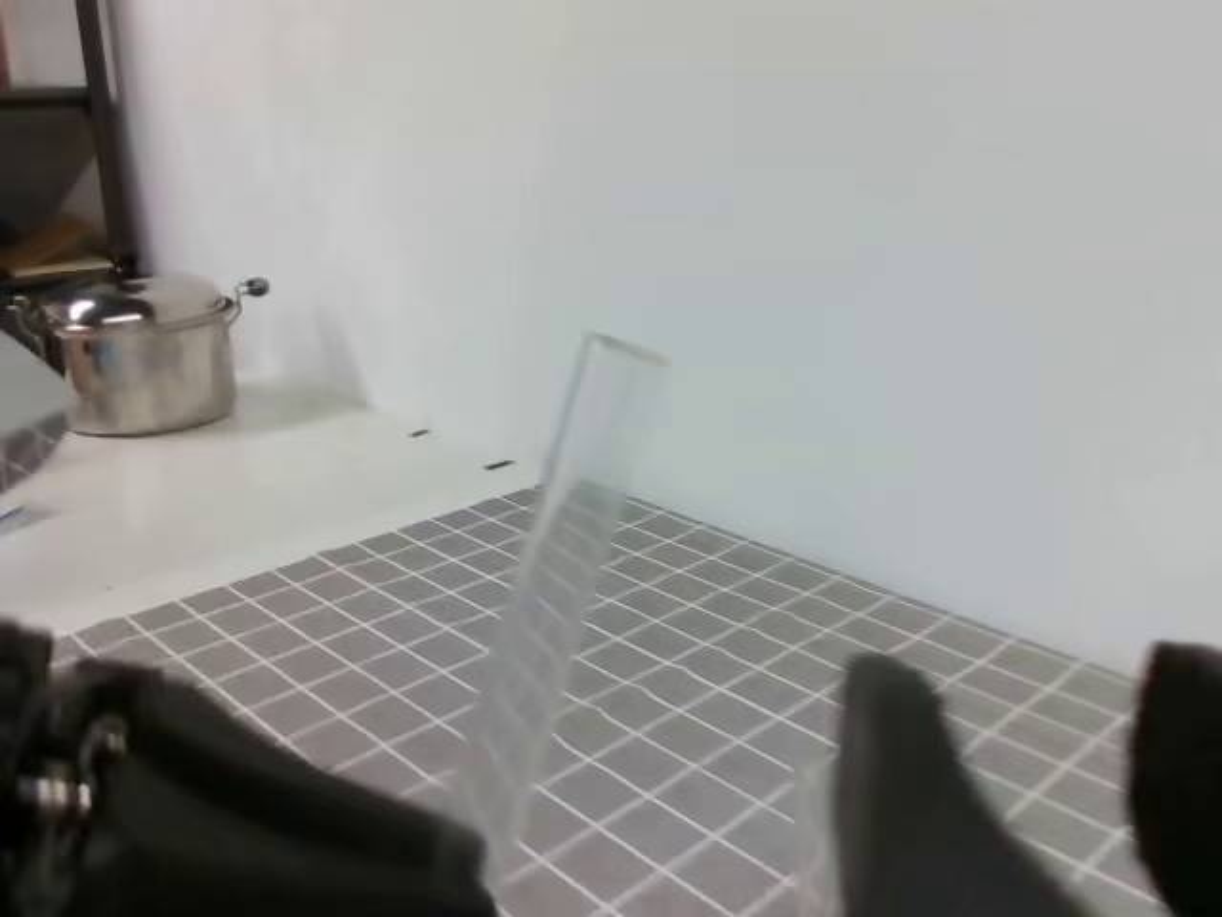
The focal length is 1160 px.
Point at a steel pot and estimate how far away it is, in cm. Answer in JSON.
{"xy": [146, 342], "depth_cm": 126.3}
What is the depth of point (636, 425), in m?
1.037
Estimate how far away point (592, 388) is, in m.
1.069
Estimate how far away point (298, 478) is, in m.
1.150
